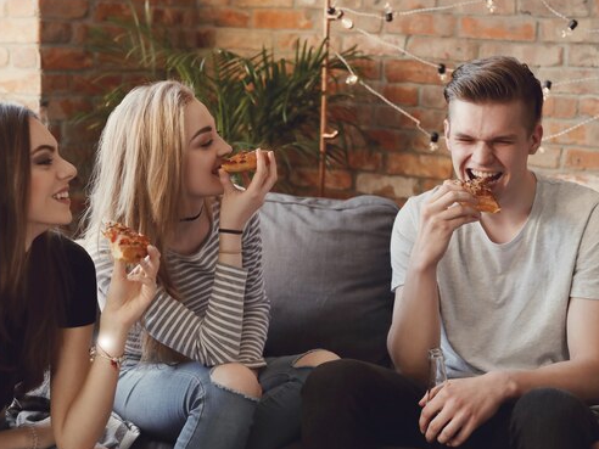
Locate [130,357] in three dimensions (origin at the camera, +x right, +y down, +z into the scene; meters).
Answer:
(-0.38, 0.30, 2.45)

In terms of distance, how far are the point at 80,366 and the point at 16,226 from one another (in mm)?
309

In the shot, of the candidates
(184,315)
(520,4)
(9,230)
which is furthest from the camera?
(520,4)

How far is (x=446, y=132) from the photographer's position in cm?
242

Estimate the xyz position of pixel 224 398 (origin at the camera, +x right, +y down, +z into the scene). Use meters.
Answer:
(-0.15, 0.35, 2.19)

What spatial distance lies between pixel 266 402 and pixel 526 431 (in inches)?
24.0

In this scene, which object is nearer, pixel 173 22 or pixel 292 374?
pixel 292 374

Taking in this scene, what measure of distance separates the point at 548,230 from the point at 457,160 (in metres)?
0.25

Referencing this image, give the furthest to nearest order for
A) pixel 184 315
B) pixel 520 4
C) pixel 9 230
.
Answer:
1. pixel 520 4
2. pixel 184 315
3. pixel 9 230

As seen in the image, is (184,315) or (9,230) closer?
(9,230)

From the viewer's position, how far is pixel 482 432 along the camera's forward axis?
217 centimetres

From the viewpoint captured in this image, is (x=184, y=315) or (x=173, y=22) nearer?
(x=184, y=315)

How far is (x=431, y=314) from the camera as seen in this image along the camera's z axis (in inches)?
90.2

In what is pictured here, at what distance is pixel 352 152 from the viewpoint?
3828 millimetres

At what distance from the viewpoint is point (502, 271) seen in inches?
91.9

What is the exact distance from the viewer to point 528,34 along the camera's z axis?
3460 millimetres

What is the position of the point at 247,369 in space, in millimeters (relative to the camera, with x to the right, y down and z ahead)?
(-109, 307, 2273)

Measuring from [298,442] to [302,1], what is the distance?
6.56 feet

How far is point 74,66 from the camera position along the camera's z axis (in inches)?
143

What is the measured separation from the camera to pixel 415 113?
12.1 ft

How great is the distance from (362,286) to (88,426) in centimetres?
88

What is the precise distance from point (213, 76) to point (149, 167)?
1.75 meters

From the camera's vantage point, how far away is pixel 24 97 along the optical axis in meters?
3.55
